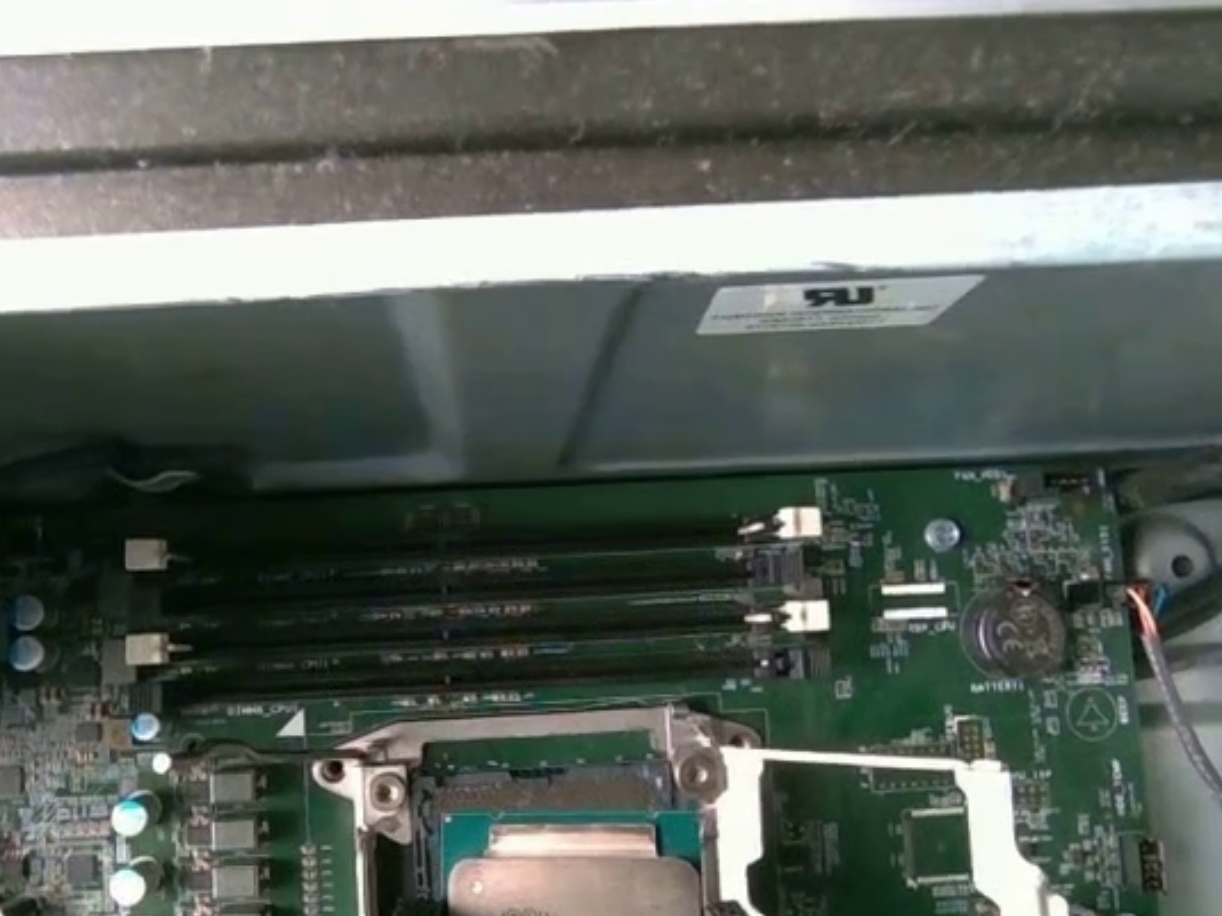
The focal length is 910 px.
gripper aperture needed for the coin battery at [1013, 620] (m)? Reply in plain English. Looks like 0.024 m.
